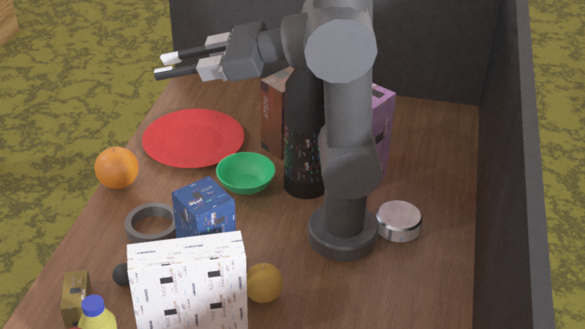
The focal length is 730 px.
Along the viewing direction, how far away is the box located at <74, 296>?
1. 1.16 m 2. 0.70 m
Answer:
1
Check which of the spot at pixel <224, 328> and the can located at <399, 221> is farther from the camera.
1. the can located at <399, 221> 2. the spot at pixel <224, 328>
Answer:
1
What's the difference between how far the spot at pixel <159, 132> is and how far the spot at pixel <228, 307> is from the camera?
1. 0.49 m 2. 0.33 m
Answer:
1
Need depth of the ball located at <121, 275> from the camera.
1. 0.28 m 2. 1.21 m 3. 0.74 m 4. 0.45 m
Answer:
2
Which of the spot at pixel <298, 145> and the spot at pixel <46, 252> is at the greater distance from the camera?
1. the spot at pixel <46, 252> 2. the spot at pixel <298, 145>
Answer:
1
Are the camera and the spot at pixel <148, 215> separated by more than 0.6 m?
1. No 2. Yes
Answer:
2
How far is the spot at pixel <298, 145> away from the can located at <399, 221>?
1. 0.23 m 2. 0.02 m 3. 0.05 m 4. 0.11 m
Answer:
1
